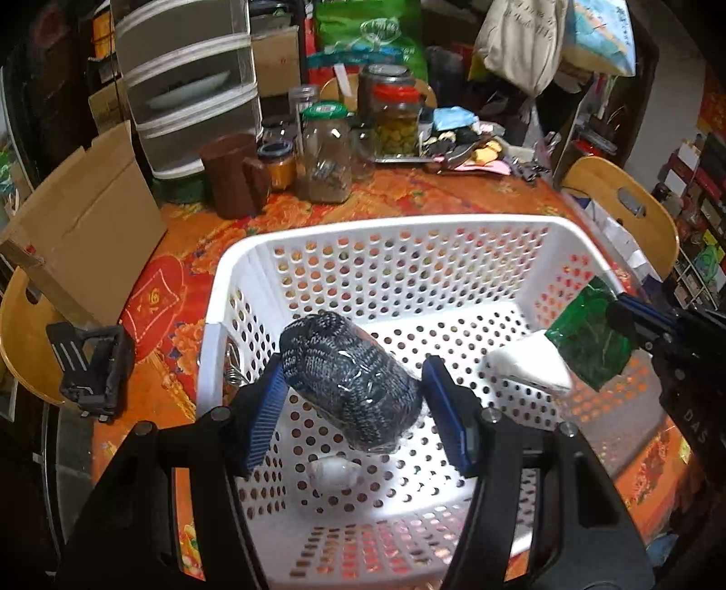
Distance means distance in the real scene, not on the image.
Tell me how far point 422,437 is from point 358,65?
1.175m

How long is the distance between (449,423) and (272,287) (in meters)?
0.211

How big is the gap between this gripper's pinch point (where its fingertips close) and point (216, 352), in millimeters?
90

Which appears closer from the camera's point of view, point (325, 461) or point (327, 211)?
point (325, 461)

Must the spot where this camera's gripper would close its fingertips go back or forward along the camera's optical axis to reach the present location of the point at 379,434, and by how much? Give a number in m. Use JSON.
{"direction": "back", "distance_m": 0.027}

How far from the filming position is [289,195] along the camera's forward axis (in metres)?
0.512

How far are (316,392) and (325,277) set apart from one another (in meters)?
0.167

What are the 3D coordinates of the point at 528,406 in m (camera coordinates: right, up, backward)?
(0.203, -0.136, -0.259)

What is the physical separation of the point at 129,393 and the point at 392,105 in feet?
2.239

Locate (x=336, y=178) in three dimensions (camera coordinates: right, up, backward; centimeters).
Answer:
(-3.1, 19.2, -45.3)

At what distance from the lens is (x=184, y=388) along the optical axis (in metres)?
0.280

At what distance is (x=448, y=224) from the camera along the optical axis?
0.769 ft

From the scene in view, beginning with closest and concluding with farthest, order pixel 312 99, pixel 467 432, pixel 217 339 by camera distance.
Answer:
pixel 467 432 → pixel 217 339 → pixel 312 99

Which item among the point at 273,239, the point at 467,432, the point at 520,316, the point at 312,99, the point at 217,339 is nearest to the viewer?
the point at 467,432

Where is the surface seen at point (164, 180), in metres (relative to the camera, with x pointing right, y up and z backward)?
(-0.408, 0.236, -0.465)

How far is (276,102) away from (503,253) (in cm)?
84.4

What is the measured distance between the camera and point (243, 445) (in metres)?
0.064

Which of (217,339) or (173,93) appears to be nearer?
(217,339)

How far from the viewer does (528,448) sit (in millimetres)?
61

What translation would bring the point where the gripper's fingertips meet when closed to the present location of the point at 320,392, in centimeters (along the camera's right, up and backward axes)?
(-1.3, -0.5, 2.7)

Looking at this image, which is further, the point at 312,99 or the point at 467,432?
the point at 312,99

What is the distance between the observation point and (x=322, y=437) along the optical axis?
0.248 meters

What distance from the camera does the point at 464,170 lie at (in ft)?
1.903

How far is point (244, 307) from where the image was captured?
21.7 centimetres

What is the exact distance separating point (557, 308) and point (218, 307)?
0.357m

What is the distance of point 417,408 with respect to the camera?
0.116 meters

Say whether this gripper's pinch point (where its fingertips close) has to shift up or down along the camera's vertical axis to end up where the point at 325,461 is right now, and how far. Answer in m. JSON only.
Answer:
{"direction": "down", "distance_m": 0.130}
